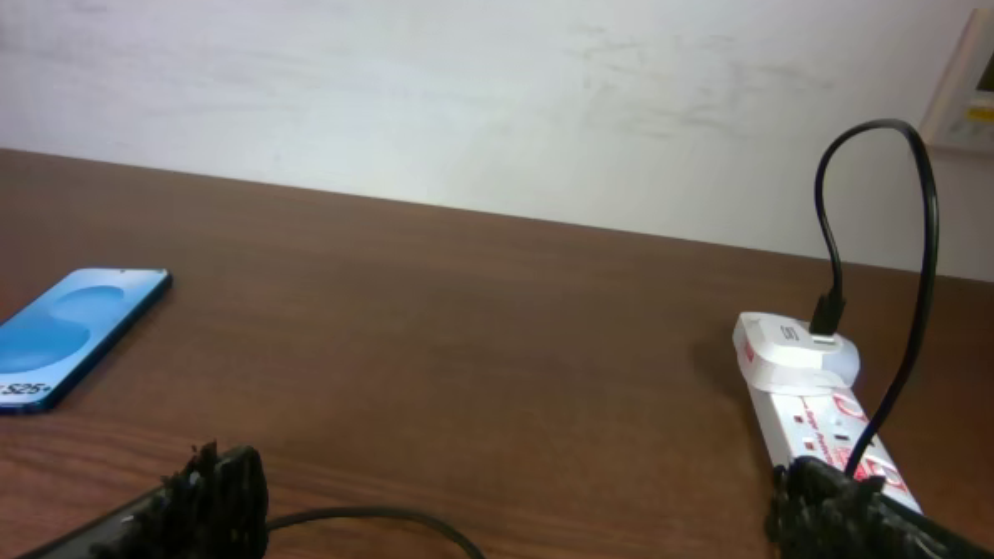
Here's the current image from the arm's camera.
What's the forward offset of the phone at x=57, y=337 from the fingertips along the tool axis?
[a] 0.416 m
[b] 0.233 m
b
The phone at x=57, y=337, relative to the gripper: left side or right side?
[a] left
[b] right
a
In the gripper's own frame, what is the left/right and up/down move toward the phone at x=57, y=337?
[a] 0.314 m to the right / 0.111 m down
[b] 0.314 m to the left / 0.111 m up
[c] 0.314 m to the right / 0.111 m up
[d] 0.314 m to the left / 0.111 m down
d
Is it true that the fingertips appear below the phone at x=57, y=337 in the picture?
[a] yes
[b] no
a
